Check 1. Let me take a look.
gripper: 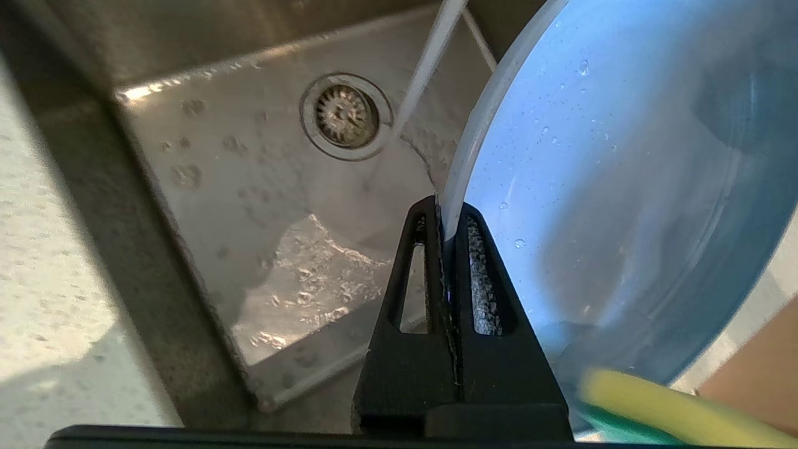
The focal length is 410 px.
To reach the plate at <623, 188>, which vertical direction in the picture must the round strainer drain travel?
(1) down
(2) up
(1) down
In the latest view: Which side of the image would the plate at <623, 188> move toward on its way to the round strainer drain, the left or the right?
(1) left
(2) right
(1) left
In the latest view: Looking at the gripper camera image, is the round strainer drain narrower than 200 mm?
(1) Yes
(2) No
(1) Yes
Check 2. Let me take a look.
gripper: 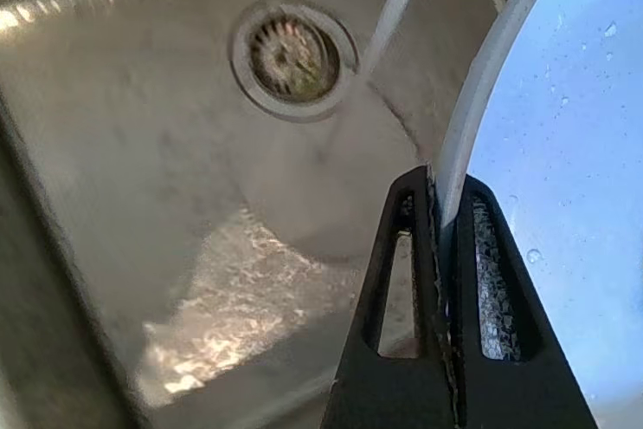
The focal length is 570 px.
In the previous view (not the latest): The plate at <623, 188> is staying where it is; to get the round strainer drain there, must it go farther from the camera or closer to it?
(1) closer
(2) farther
(1) closer
